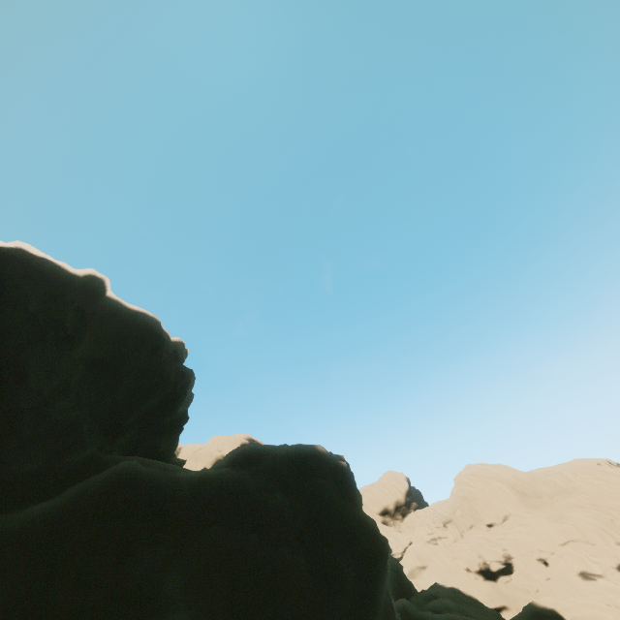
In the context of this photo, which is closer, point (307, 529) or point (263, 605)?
point (263, 605)

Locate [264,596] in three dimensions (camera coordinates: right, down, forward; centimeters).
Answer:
(-194, 1235, 1338)

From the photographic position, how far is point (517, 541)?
165ft

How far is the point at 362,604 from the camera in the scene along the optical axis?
585 inches

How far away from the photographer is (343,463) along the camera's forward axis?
23.7 m

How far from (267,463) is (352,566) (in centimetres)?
924

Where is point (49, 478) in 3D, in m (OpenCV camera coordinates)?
(-16.98, 10.97, 20.23)

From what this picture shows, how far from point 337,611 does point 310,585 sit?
1603 mm

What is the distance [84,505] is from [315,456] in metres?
14.2

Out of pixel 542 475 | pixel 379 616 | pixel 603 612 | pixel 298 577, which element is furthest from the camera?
pixel 542 475

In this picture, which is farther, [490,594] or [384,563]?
[490,594]

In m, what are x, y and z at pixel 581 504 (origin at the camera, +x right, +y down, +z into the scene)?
(43.55, 31.13, 49.69)

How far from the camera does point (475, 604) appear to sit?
100 feet

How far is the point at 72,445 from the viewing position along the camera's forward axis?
21.5m

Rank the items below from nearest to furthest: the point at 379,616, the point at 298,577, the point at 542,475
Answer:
the point at 298,577 < the point at 379,616 < the point at 542,475

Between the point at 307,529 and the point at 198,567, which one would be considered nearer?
the point at 198,567

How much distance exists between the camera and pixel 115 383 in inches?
1132

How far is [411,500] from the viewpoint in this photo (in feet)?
257

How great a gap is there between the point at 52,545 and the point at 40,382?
481 inches

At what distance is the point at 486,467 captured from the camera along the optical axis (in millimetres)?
66750

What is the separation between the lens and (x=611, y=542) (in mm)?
42719

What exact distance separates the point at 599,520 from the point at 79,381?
2717 inches

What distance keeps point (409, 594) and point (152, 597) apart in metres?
30.4
